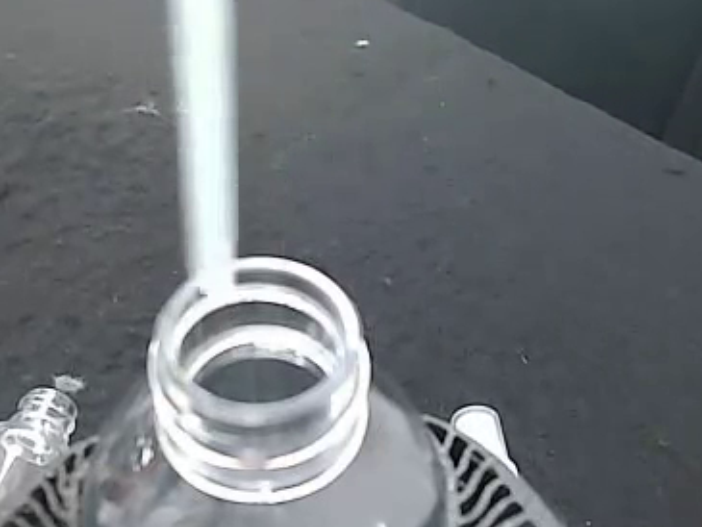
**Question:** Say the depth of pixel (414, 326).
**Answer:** 35.6 cm.

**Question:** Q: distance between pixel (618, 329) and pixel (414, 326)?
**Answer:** 8.7 cm.

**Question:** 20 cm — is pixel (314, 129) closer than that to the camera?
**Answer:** No.

